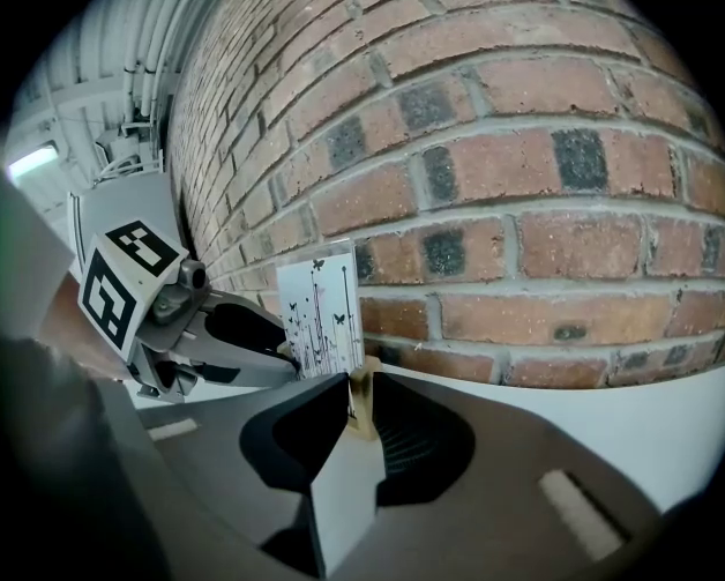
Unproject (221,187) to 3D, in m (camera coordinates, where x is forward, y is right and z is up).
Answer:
(0.299, -0.325, 0.236)

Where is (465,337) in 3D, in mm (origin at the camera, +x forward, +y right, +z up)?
(145, 96, -44)

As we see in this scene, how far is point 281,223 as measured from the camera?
0.223 metres

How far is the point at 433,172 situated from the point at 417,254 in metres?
0.066

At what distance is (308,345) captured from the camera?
14.1 centimetres

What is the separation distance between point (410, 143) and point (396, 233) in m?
0.074

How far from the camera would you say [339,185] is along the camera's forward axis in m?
0.153

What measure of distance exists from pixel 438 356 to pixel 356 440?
113 mm

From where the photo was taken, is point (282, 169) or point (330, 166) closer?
point (330, 166)

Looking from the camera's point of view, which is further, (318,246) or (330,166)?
(318,246)

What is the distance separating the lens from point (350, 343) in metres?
0.117

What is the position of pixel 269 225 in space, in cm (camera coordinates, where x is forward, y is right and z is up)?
(24.1, -14.3, 10.0)

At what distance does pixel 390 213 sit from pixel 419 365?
6.49 inches

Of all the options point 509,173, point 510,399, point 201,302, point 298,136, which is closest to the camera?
point 509,173

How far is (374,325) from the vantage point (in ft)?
0.656

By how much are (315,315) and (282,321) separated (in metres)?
0.082

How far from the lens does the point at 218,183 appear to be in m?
0.299

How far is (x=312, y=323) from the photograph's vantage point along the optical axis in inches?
5.24

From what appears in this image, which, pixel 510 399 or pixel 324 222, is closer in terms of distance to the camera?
pixel 510 399

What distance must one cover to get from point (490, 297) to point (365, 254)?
4.64 inches

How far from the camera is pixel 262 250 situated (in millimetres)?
278

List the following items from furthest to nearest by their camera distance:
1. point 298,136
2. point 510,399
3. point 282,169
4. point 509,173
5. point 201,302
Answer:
point 282,169
point 298,136
point 201,302
point 510,399
point 509,173

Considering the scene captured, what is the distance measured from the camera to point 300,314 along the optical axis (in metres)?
0.140
